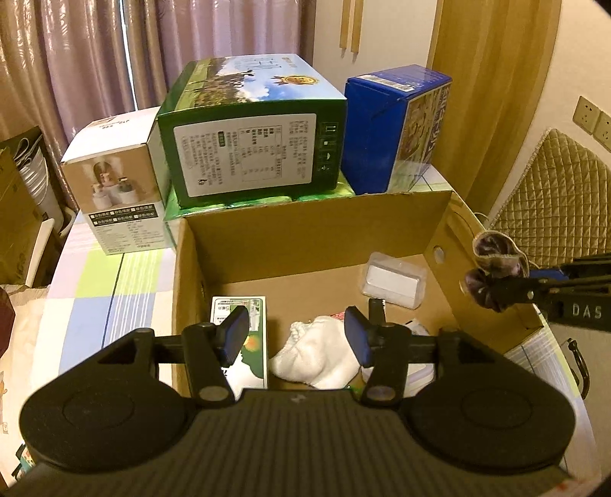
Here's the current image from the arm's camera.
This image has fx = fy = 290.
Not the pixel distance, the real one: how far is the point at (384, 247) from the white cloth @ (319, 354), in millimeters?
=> 184 millimeters.
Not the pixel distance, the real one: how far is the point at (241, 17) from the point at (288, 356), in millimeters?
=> 1257 millimeters.
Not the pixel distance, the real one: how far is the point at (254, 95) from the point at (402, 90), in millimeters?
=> 187 millimeters.
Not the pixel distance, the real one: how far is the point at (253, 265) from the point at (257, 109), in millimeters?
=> 186 millimeters.
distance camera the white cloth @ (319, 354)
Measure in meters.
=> 0.270 meters.
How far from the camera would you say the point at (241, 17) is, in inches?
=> 35.7 inches.
